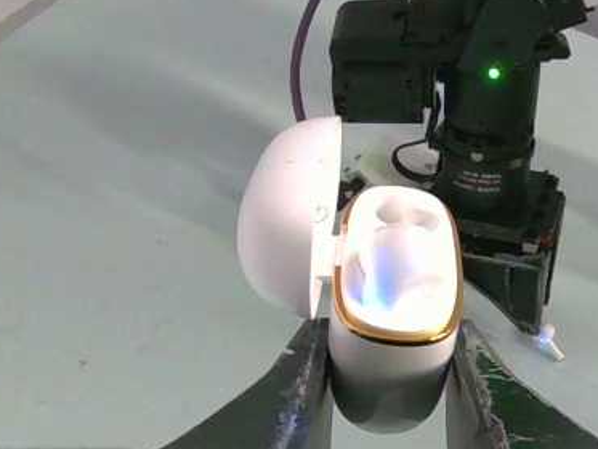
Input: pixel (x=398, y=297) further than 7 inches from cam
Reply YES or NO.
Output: NO.
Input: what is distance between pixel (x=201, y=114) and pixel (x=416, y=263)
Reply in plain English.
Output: roughly 20.2 inches
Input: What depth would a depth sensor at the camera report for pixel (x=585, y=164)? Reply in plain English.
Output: Estimated at 24.1 inches.
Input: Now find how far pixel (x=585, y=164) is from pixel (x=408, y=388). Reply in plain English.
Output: It's about 22.1 inches.
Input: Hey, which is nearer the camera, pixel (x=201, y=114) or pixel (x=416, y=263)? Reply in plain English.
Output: It looks like pixel (x=416, y=263) is nearer.
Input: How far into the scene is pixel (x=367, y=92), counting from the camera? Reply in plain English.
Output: I'd estimate 15.9 inches.
